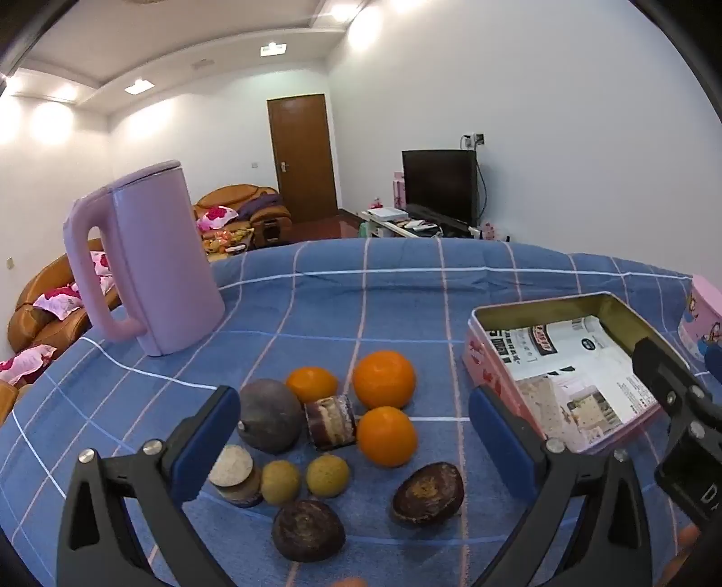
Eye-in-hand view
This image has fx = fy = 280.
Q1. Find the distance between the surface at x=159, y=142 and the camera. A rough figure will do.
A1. About 2.8 metres from the camera.

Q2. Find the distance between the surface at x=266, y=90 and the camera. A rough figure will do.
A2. About 3.1 metres from the camera.

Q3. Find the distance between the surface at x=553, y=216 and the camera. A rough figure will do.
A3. About 1.0 metres from the camera.

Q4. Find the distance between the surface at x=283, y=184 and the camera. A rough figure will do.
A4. About 3.9 metres from the camera.

